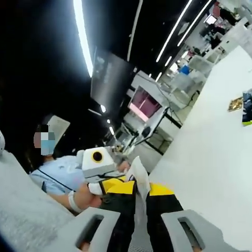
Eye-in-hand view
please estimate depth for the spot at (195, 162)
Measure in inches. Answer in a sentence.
Looking through the camera, the spot at (195, 162) is about 10.9 in away.
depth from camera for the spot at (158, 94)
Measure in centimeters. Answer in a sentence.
The distance between the lens and the spot at (158, 94) is 429.0 cm.
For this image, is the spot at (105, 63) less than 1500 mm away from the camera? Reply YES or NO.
YES
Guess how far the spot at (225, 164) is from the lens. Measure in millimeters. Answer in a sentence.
The spot at (225, 164) sits 160 mm from the camera.
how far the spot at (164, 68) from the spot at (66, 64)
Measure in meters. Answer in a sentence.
The 3D distance between the spot at (164, 68) and the spot at (66, 64) comes to 4.639 m.
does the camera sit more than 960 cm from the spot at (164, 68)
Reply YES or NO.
NO
